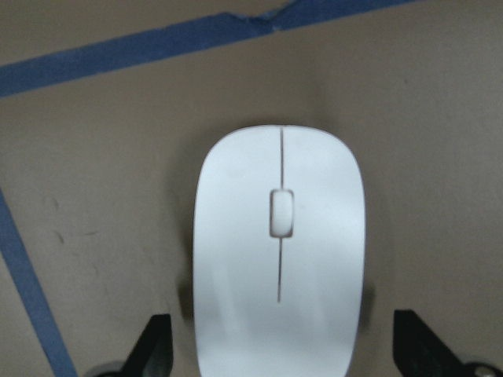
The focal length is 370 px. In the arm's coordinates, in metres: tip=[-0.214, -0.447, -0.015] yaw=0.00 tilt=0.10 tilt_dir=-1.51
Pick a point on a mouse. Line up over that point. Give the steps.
Mouse: pixel (280, 208)
Going straight down, the gripper lands at: (279, 319)
Gap right in the picture ≈ -0.002 m
Gap up in the picture ≈ 0.058 m
Picture right, in the arm's axes = (cos(yaw), sin(yaw)) = (cos(0.00), sin(0.00)) = (1.000, 0.000)
Picture up, in the arm's axes = (-sin(yaw), cos(yaw)) = (0.000, 1.000)
Move = gap right × picture right + gap up × picture up = -0.002 × (1.000, 0.000) + 0.058 × (0.000, 1.000) = (-0.002, 0.058) m
Target = tip + move = (-0.214, -0.447) + (-0.002, 0.058) = (-0.216, -0.389) m
Length of the move = √((-0.002)² + 0.058²) = 0.058 m
Lined up before the move (within 0.02 m)? 0.058 ≥ 0.02, so no
